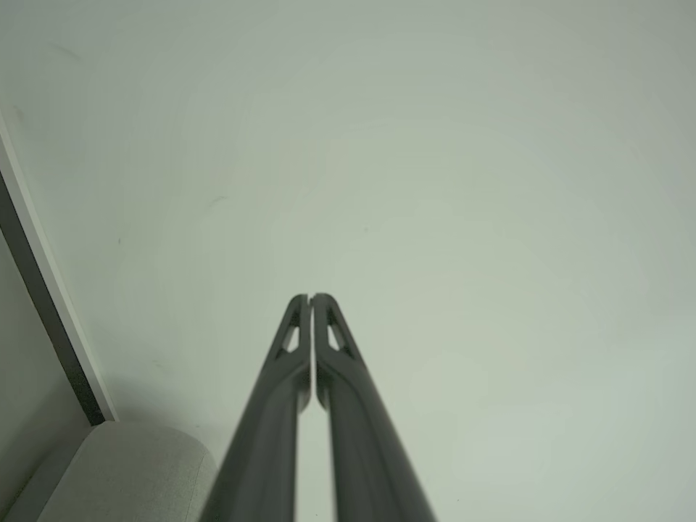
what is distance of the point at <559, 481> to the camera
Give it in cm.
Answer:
about 98.9 cm
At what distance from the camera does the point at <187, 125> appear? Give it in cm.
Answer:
about 49.0 cm
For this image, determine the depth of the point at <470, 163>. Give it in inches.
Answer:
about 22.2 in
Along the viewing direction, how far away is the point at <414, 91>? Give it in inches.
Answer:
about 20.0 in
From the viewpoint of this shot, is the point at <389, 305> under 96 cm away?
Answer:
yes
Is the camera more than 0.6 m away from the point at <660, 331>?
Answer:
yes
